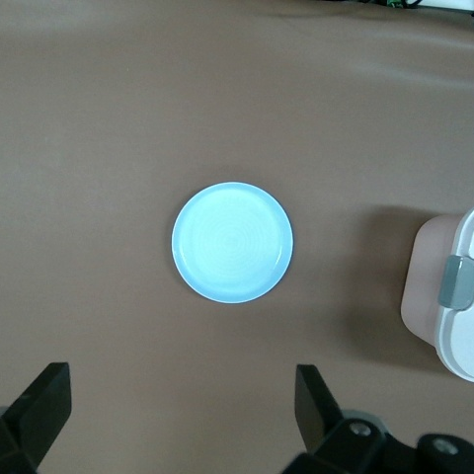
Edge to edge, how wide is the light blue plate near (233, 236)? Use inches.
7.3 inches

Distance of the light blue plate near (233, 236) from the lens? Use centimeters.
59.9 centimeters

